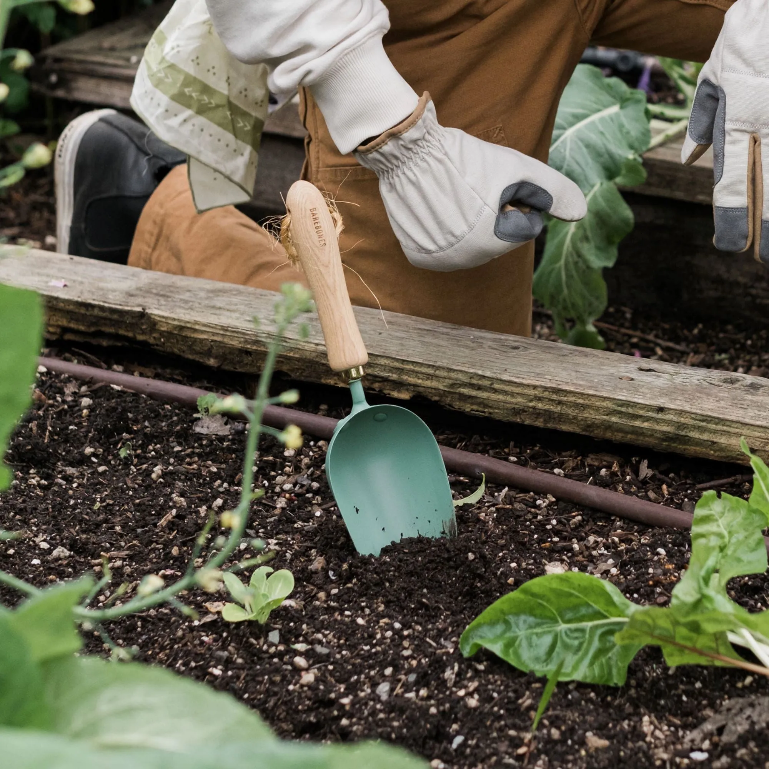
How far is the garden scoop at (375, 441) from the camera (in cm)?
172.8
